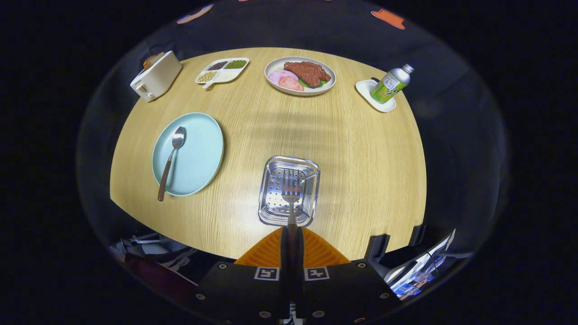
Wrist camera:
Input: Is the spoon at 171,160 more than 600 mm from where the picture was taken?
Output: no
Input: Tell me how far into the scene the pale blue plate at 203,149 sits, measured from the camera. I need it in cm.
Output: The pale blue plate at 203,149 sits about 27.1 cm away.
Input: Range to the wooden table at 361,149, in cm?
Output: Approximately 30.9 cm.
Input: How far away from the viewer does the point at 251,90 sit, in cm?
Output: Roughly 31.9 cm from the viewpoint.
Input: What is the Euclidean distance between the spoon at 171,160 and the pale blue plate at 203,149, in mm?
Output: approx 94 mm
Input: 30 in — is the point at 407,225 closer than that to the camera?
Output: yes
